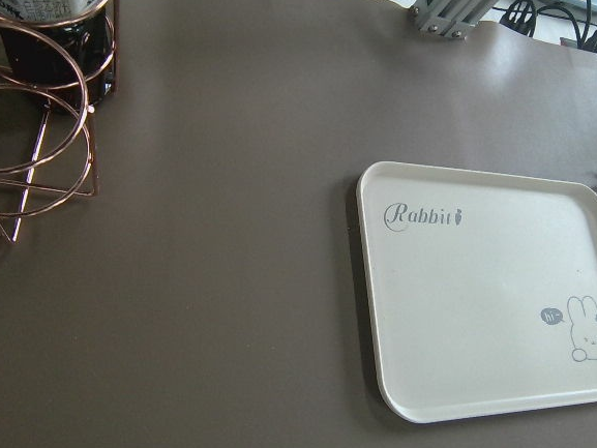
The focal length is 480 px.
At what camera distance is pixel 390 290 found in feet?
1.331

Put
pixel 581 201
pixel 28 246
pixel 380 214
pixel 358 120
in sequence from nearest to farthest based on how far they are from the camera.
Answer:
pixel 28 246, pixel 380 214, pixel 358 120, pixel 581 201

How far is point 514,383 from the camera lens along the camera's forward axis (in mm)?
419

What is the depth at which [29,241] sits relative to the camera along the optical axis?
0.321m

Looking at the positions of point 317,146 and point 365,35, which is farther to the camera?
point 365,35

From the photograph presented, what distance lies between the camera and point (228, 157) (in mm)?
394

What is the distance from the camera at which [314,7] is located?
481 millimetres

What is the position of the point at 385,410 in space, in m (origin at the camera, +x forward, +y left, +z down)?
(0.370, -0.067, 0.143)

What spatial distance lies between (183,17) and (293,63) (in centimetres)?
10.5

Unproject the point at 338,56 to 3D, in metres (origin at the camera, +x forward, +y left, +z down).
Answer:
(0.472, -0.040, -0.165)

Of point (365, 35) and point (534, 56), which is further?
point (534, 56)

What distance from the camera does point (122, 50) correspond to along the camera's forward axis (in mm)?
392

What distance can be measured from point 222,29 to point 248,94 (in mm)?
68

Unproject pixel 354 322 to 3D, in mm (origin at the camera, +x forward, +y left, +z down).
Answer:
(385, -45, 79)

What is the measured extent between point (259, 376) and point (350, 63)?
0.307 metres

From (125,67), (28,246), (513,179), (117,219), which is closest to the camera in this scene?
(28,246)

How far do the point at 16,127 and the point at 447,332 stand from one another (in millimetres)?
373

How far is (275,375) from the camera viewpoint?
0.350m

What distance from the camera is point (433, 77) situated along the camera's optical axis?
51.0 centimetres

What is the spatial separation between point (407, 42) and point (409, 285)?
267 millimetres

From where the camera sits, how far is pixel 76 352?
12.20 inches

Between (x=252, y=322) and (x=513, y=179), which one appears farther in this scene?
(x=513, y=179)

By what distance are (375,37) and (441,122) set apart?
11.2 centimetres
